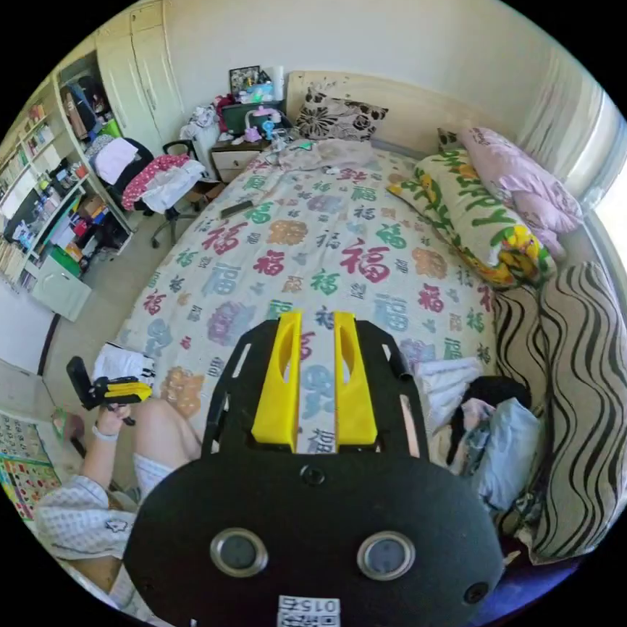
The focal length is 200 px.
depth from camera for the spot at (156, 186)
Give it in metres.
About 1.003 metres
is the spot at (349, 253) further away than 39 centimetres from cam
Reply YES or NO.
YES
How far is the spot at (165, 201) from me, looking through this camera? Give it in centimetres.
About 102.3 centimetres
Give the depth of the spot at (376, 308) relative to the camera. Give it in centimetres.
About 72.4 centimetres
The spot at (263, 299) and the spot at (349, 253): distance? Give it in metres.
About 0.405 metres
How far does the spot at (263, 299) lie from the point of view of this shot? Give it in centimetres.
About 74.1 centimetres
